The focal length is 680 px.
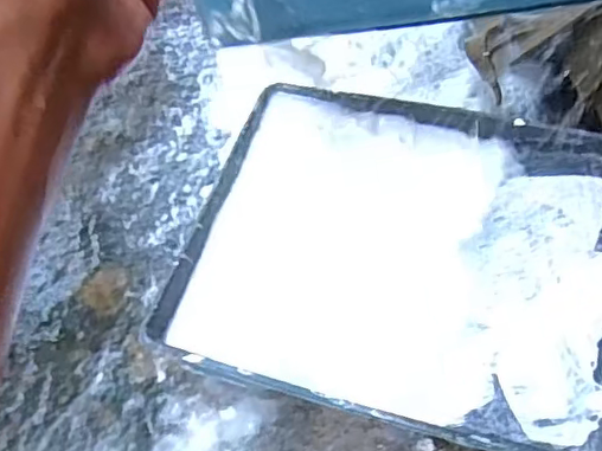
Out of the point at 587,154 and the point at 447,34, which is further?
the point at 447,34

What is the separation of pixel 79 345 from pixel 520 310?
370mm

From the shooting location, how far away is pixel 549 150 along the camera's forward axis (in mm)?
577

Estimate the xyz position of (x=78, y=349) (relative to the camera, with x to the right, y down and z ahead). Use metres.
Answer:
(-0.185, 0.105, 0.611)

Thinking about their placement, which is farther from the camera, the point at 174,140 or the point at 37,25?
the point at 174,140

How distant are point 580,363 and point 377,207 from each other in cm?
21.8

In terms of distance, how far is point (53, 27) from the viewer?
0.261 meters

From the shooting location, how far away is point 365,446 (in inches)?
21.15

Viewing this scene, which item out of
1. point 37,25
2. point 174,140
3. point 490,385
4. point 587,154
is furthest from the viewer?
point 174,140

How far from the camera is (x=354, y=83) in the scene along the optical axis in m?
0.739

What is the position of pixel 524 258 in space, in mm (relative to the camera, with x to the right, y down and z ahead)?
(182, 27, 540)

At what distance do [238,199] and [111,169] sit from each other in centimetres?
15.3

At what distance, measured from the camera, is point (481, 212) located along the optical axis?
0.576 metres

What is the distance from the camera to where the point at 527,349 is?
1.642ft

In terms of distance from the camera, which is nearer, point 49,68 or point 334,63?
point 49,68

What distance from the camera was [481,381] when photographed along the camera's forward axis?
0.498 m

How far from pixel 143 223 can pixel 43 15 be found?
422 millimetres

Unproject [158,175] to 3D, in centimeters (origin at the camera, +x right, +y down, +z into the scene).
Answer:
(-13.8, -5.0, 69.8)

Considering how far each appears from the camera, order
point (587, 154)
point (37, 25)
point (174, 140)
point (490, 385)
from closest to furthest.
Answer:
point (37, 25), point (490, 385), point (587, 154), point (174, 140)

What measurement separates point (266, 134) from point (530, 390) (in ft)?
1.062

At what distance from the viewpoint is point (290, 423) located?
57.1 cm

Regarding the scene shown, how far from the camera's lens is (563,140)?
571 millimetres

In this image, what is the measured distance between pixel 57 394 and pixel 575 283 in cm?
43.1
